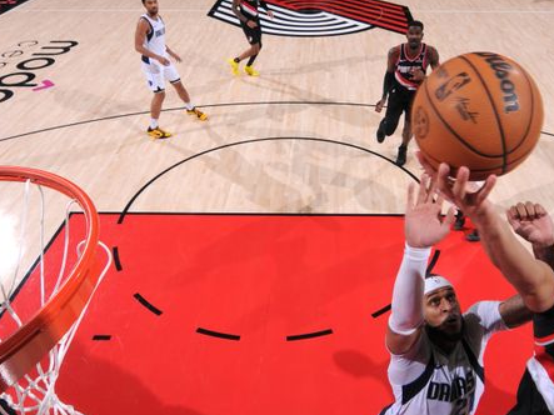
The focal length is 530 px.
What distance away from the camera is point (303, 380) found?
3.86 m

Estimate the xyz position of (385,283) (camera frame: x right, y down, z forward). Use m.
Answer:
(0.96, 0.67, 4.58)

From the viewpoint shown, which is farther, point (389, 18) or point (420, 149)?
point (389, 18)

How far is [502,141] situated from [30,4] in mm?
13512

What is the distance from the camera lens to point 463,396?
2234 mm

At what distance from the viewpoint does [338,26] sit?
10.9m

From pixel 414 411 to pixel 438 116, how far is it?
1260mm

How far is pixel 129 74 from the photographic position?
362 inches

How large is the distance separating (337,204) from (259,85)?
11.5 ft

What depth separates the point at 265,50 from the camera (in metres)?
9.89

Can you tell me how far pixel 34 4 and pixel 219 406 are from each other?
1217 cm

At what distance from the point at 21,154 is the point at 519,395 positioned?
6.50 metres

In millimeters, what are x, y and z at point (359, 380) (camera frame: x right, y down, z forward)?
(605, 1263, 3789)

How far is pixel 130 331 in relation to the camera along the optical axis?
14.4 feet

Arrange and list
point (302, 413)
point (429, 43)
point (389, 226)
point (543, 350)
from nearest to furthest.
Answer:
point (543, 350) < point (302, 413) < point (389, 226) < point (429, 43)

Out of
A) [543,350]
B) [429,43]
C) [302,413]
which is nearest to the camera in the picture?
[543,350]

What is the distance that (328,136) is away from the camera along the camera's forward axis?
6.94 meters

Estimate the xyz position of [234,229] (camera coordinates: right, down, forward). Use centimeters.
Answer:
(-40, 22, 542)

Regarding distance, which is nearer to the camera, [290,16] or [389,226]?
[389,226]

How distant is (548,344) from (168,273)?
140 inches

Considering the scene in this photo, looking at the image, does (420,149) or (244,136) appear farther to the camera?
(244,136)

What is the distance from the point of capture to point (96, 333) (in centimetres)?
440

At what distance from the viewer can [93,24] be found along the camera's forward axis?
11.6 metres
